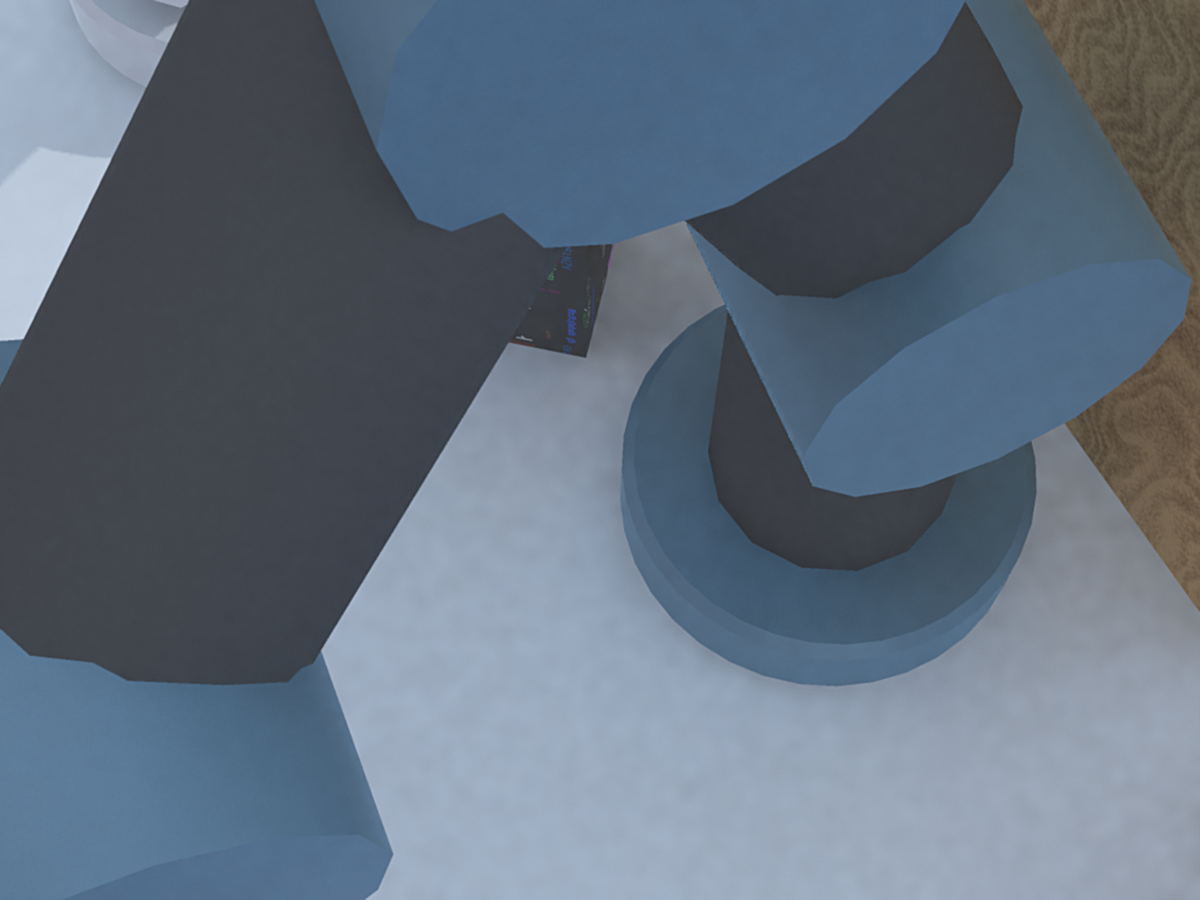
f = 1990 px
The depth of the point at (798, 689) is 68.7 cm.
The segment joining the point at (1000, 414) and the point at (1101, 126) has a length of 12.9 cm.
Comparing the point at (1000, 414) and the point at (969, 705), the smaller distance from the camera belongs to the point at (1000, 414).
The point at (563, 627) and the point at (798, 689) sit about 8.4 cm from each other.
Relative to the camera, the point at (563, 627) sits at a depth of 69.6 cm.
